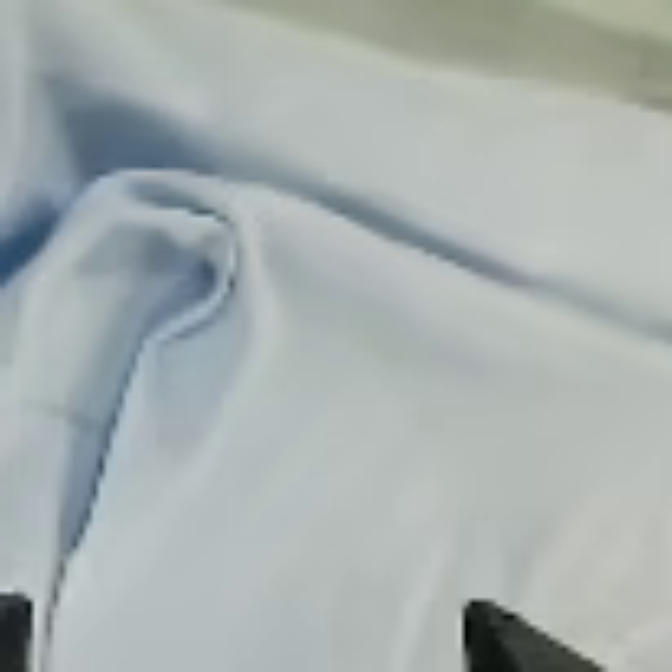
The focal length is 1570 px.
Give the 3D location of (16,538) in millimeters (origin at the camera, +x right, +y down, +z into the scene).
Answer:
(-57, 36, 277)

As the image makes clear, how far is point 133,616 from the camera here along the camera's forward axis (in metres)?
0.30

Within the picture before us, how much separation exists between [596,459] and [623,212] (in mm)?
64

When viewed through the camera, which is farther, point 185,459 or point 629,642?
point 629,642

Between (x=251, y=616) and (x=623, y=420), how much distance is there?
0.378 feet

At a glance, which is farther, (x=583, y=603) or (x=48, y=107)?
(x=583, y=603)

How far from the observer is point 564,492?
38.2 cm

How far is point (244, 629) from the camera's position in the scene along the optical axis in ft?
1.06

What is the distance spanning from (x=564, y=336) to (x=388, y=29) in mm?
97

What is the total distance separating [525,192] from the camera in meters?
0.33

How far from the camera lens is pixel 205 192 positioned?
0.27m

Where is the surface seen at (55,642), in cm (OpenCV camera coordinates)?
(-5.3, 5.8, 29.1)

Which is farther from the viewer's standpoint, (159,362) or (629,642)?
(629,642)

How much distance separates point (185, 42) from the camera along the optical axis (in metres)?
0.26

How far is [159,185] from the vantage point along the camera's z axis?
26.5 centimetres

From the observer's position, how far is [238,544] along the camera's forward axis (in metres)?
0.32

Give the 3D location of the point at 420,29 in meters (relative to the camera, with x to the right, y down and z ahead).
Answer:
(0.016, -0.058, 0.300)

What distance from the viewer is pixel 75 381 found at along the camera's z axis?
0.27 metres

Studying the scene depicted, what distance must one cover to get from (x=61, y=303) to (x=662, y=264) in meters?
0.17

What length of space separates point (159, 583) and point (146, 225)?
0.255 ft
